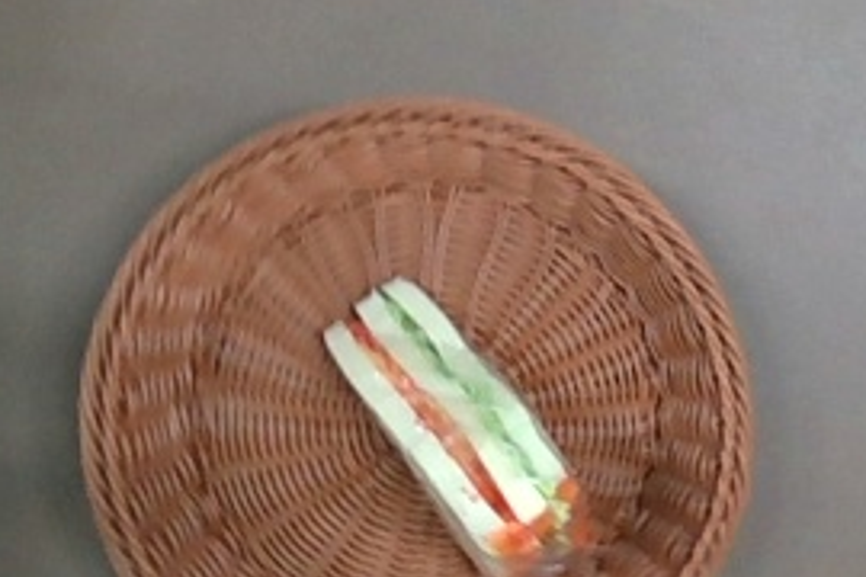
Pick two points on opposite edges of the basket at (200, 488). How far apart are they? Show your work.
Actual size ~ 29.2 cm
Edge pixels: (81, 424), (752, 424)
Apparent size = 752 - 81 = 671 px
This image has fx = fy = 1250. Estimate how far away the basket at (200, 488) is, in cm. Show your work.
Depth = focal length * actual size / apparent size = 1250 * 29.2 / 671 = 54.4 cm
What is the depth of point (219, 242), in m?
0.55
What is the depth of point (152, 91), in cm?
56.6
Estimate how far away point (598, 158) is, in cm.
53.5
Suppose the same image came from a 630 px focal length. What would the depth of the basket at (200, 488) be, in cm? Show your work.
Depth = focal length * actual size / apparent size = 630 * 29.2 / 671 = 27.4 cm
